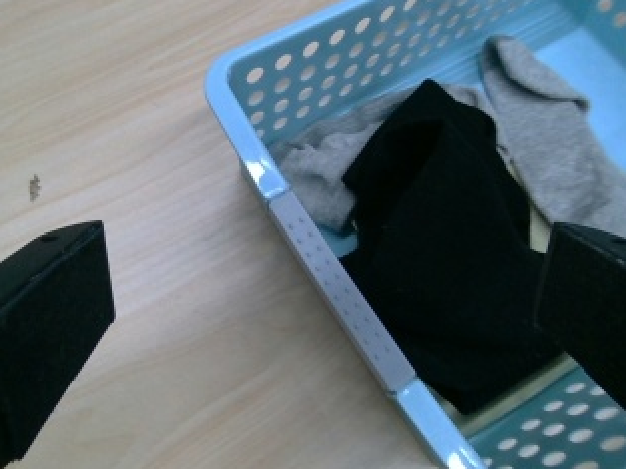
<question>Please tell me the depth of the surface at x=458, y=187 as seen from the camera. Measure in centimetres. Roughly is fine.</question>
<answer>22</answer>
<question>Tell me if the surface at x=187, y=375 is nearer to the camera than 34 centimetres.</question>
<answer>yes</answer>
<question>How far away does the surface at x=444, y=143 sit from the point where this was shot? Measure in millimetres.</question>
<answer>216</answer>
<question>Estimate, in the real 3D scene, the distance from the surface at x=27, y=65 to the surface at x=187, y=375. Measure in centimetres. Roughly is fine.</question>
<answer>22</answer>
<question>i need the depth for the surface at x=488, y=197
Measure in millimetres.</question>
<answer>219</answer>
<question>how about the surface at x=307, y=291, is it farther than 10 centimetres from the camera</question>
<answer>yes</answer>
